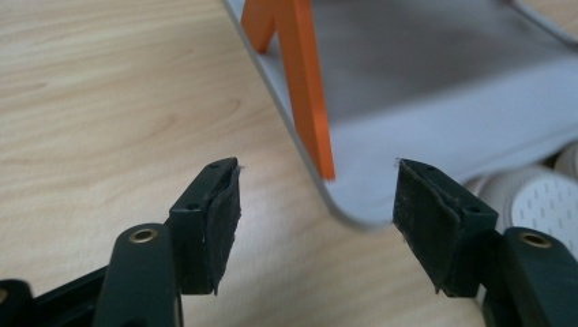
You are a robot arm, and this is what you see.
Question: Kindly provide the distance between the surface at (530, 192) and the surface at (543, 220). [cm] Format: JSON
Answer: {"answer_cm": 1.2}

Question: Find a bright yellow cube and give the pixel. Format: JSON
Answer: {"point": null}

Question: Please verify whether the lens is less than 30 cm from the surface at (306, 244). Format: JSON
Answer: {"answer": true}

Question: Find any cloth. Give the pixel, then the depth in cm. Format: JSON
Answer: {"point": null, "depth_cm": null}

